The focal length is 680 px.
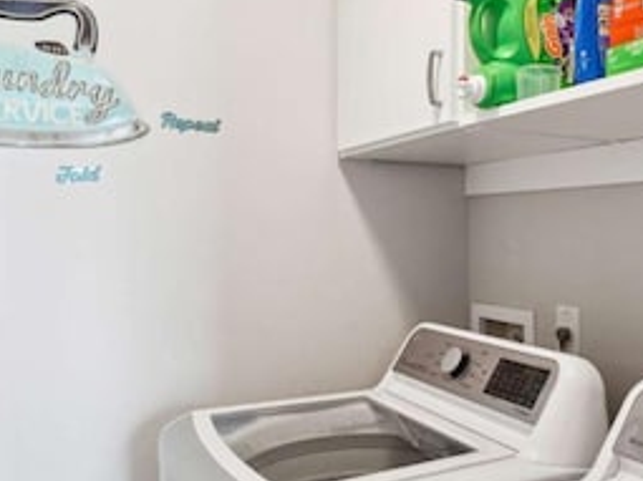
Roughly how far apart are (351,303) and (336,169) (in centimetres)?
37

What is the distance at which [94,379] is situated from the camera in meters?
1.66

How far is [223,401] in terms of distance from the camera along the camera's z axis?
1.76 m

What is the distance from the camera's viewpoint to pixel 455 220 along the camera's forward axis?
1990 millimetres

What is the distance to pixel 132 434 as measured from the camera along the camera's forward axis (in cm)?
168

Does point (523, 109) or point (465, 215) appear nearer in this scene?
point (523, 109)

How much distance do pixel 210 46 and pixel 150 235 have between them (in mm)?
483

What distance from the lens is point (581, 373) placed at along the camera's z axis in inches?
46.7

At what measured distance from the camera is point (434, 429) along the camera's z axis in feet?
4.48

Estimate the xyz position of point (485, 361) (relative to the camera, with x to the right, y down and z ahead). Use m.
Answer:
(0.35, 0.25, 1.40)

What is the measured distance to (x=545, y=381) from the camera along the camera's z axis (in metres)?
1.22

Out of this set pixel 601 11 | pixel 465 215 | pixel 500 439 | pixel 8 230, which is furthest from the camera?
pixel 465 215

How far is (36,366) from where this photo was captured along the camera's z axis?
162cm

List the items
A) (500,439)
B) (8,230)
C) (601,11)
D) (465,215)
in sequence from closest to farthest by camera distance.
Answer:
1. (601,11)
2. (500,439)
3. (8,230)
4. (465,215)

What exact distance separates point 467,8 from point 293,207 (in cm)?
73

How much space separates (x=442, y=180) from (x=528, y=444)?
3.19 feet

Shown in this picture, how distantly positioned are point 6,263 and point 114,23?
1.91 feet

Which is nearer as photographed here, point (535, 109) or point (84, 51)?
point (535, 109)

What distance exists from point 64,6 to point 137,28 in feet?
0.50

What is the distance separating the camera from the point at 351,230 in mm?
1883

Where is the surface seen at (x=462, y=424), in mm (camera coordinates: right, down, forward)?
(291, 368, 1344)

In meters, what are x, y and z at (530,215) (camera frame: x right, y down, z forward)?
(0.56, -0.07, 1.73)
